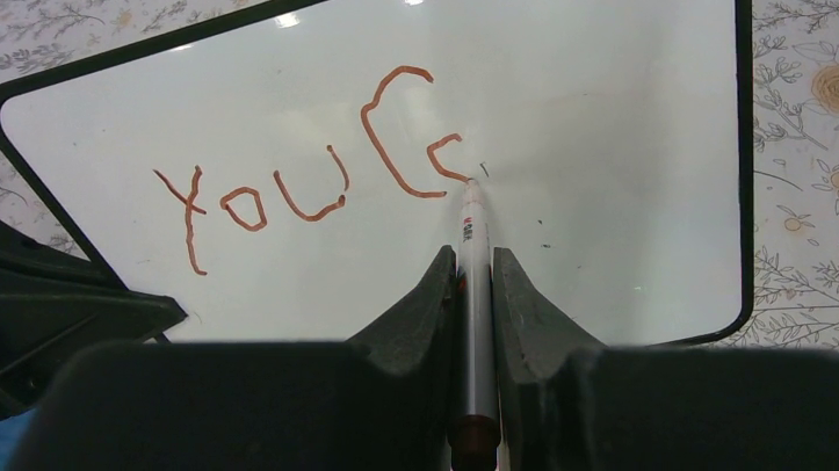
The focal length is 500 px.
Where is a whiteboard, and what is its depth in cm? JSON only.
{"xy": [556, 38], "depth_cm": 18.2}
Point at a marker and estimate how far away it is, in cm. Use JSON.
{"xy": [474, 425], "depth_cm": 8.2}
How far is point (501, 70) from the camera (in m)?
0.189
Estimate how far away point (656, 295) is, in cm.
23.3
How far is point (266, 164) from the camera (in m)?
0.209
